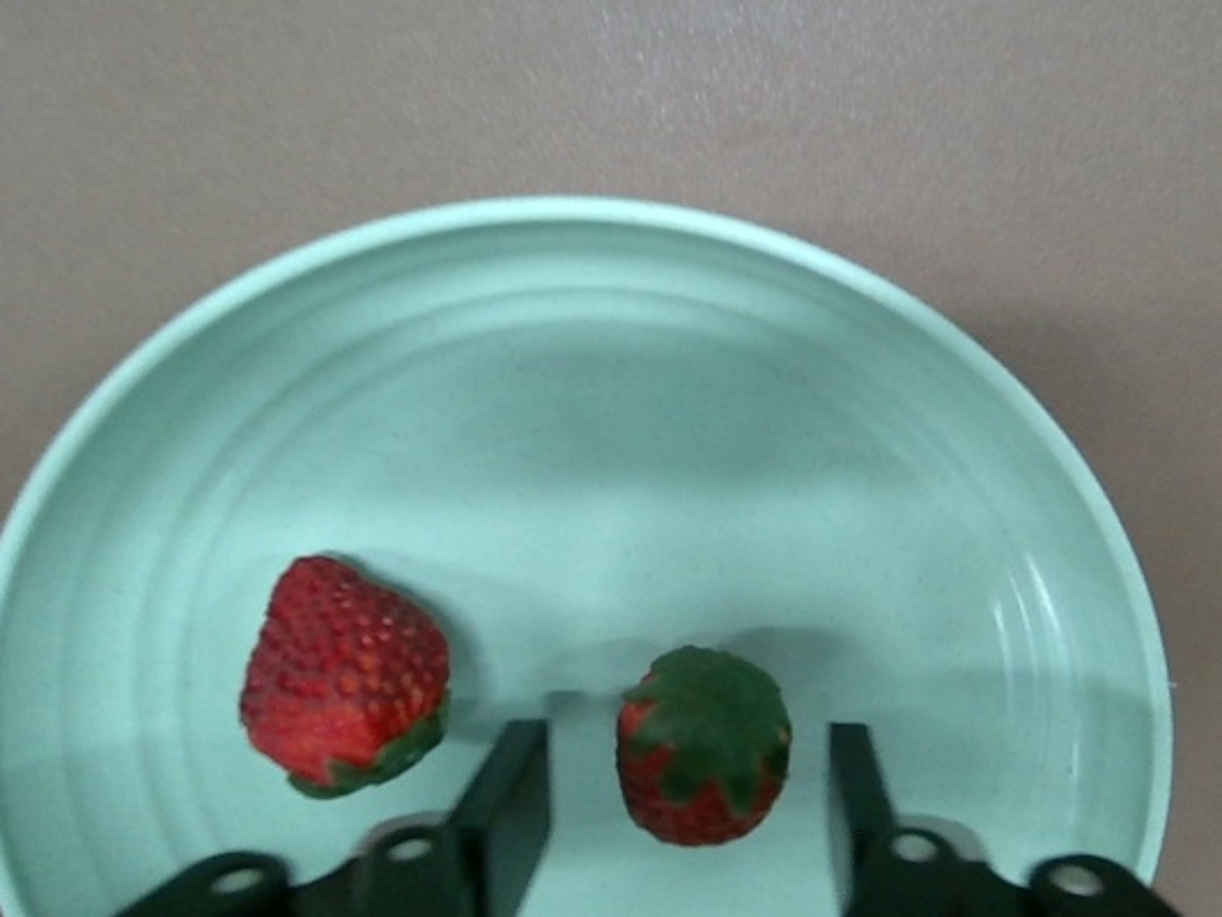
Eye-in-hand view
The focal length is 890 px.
<question>Measure the width of the strawberry at (345, 692) from the image. Measure in centimetres. Return JSON.</question>
<answer>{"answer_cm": 3.2}</answer>
<question>For this image, determine the depth of the strawberry at (345, 692). Measure in centimetres. Return JSON.</question>
<answer>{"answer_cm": 13.8}</answer>
